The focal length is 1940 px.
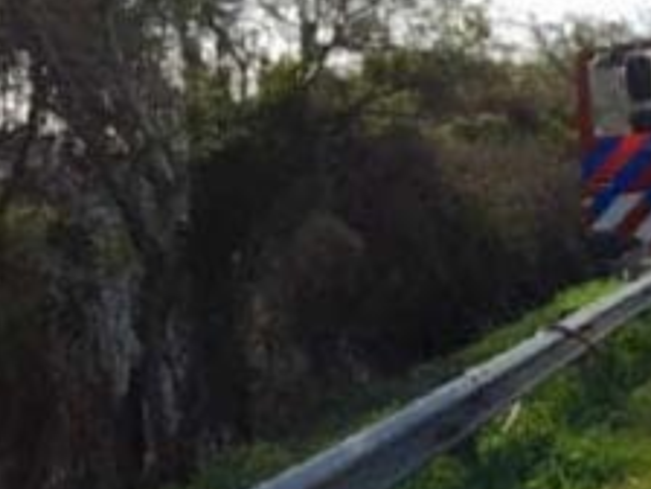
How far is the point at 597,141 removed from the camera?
528 inches

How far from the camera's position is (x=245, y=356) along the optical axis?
1137 inches

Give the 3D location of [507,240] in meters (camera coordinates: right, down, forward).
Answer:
(3.14, -0.08, 33.65)

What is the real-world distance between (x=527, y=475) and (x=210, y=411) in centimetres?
1783

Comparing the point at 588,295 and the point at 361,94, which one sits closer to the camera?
the point at 588,295

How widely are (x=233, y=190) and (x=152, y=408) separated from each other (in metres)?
5.89

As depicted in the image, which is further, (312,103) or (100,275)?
(312,103)

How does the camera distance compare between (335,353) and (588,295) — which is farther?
(335,353)

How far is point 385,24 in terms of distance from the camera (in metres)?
31.0

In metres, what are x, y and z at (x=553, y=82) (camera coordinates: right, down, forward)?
(5.57, -3.96, 47.43)

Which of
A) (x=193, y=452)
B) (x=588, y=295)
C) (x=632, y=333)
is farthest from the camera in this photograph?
(x=193, y=452)

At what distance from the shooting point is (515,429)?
1068 cm

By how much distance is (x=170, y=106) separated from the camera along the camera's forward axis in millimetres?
24380

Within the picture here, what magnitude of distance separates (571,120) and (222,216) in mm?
17108

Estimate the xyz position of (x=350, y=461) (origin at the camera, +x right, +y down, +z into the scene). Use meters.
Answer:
(0.09, 0.79, 7.13)

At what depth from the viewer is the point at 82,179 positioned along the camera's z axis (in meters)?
22.8

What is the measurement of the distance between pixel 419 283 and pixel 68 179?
34.6 ft

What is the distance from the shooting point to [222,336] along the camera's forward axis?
94.6ft

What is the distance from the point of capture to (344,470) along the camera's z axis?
7.08 meters

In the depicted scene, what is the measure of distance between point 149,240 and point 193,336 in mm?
4106

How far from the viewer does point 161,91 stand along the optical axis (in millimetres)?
23775

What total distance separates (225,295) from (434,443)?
2083 centimetres

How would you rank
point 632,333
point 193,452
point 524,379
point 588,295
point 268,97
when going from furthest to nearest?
point 268,97 > point 193,452 > point 588,295 > point 632,333 > point 524,379
